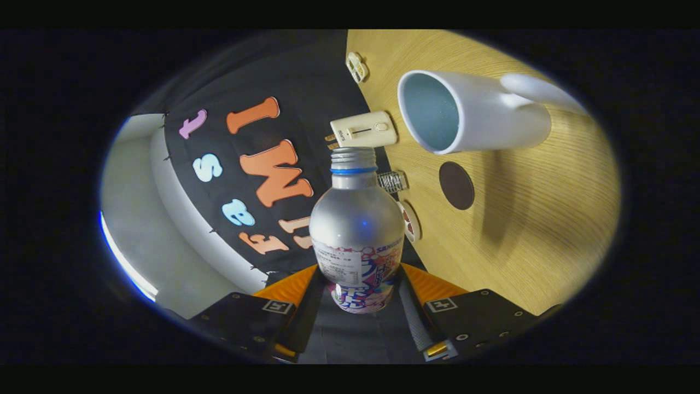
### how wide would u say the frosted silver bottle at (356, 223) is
~5.8 cm

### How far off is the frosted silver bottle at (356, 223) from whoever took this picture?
~9.6 cm

